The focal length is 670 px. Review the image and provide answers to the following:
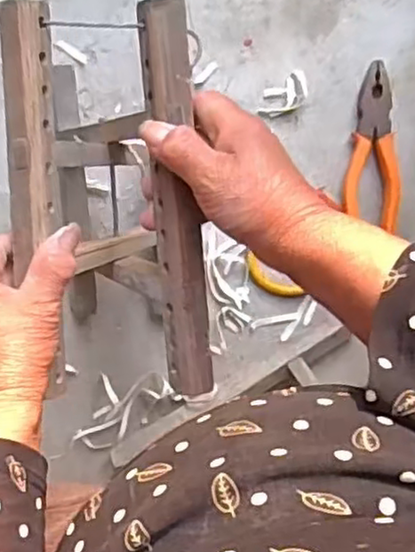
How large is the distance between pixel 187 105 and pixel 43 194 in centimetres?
10.4

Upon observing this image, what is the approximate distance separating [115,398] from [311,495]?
0.449 m

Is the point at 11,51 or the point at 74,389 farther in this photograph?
the point at 74,389

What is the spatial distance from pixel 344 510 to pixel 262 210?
174 millimetres

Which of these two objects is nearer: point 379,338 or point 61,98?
point 379,338

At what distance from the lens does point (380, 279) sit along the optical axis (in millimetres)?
345

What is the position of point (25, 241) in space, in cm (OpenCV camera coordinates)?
(-11.6, -2.1, 41.9)

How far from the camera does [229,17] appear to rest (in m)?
0.704

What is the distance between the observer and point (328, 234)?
365 millimetres

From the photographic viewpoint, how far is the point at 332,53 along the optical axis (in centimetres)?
71.6

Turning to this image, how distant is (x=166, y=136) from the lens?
15.81 inches

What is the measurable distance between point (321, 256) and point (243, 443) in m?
0.115

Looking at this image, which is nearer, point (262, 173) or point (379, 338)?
point (379, 338)

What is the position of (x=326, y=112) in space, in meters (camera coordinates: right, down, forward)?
(0.117, -0.163, 0.717)

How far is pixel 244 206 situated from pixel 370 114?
1.234ft

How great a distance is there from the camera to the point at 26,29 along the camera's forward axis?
0.402 m

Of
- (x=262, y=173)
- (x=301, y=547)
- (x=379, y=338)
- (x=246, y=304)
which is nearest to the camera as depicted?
(x=301, y=547)

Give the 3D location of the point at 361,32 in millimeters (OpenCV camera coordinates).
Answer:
(148, -238, 714)

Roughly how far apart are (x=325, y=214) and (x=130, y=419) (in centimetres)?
42.3

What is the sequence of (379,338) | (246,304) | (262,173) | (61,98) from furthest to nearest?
(246,304), (61,98), (262,173), (379,338)

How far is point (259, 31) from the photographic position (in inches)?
27.94

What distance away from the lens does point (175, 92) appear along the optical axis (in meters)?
0.414

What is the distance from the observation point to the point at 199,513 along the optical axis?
278 millimetres
